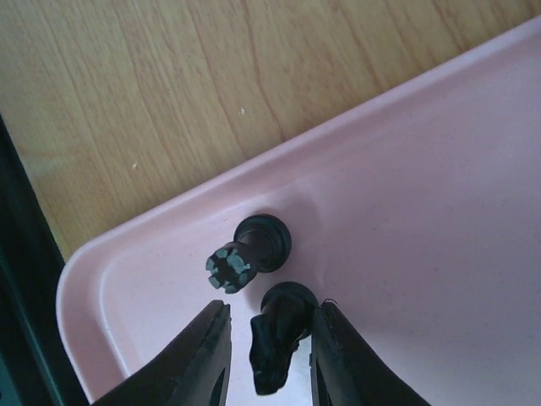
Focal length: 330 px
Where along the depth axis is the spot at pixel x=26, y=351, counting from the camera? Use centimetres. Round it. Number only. 16
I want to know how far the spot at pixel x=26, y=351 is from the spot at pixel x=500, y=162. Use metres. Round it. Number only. 0.20
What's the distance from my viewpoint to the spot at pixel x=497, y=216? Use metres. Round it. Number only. 0.08
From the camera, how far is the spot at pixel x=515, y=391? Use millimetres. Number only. 85
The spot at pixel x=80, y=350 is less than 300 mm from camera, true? yep
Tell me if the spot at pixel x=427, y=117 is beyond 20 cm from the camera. nope
